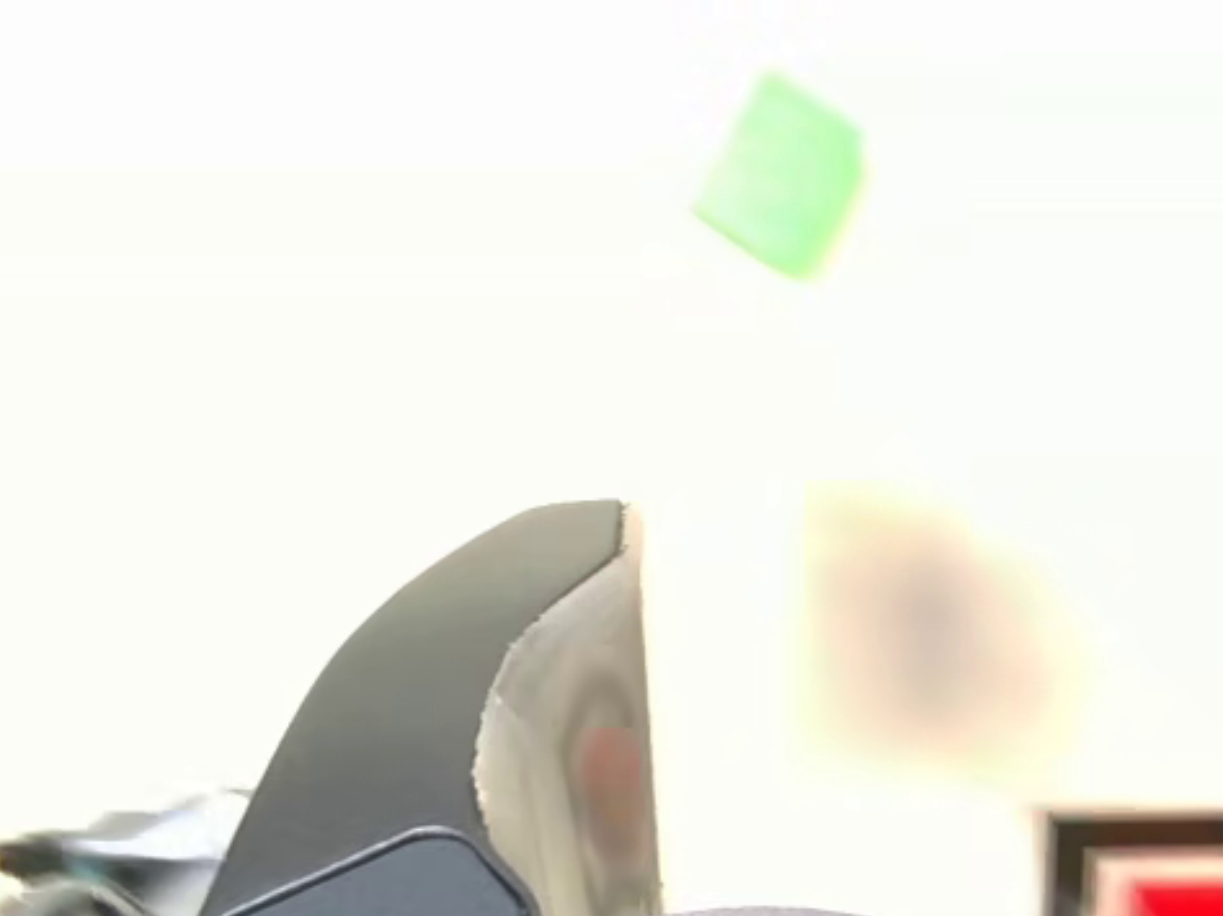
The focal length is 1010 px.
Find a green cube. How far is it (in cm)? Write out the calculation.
Location: (780, 192)
Endpoints: (728, 147), (850, 209)
Apparent size = sqrt((850 - 728)**2 + (209 - 147)**2) = 137 px
Physical size ~ 4.0 cm
Distance = focal length * physical size / apparent size = 1010 * 4.0 / 137 = 29.5 cm
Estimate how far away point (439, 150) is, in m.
0.308
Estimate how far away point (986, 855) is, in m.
0.360
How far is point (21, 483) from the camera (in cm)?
36.2
